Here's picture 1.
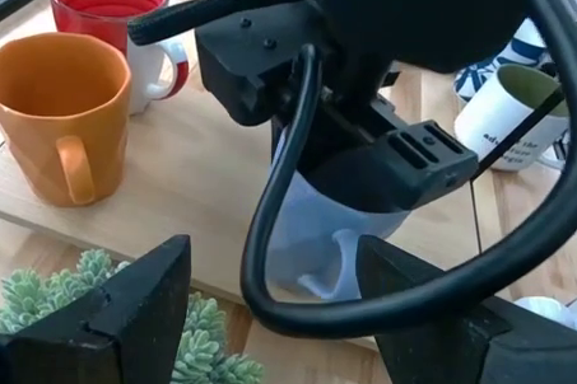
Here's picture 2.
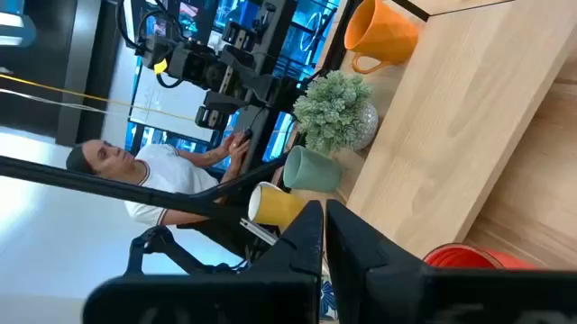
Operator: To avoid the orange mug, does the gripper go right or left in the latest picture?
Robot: left
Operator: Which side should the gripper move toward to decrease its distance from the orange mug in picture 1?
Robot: left
